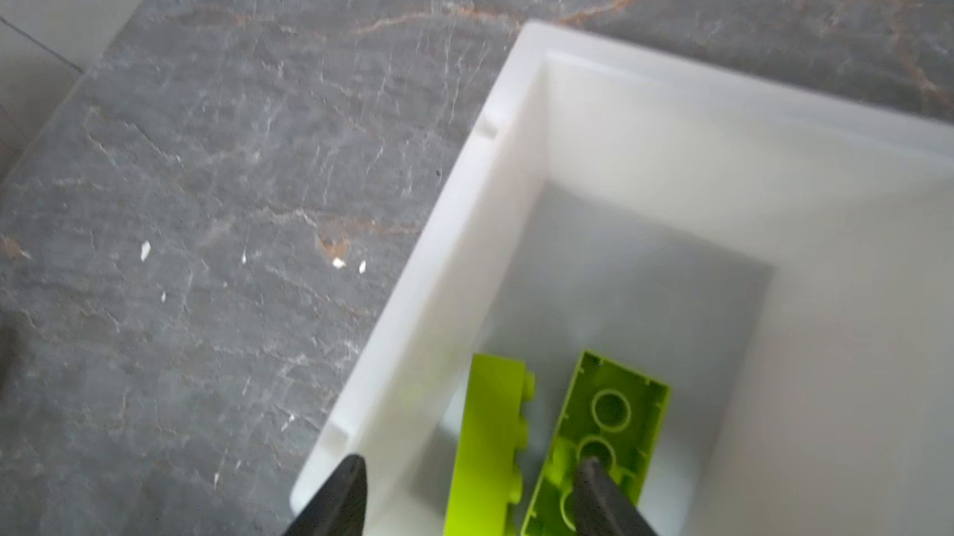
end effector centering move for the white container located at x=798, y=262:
right 11.6 centimeters, up 2.7 centimeters
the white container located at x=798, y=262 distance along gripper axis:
5.5 centimeters
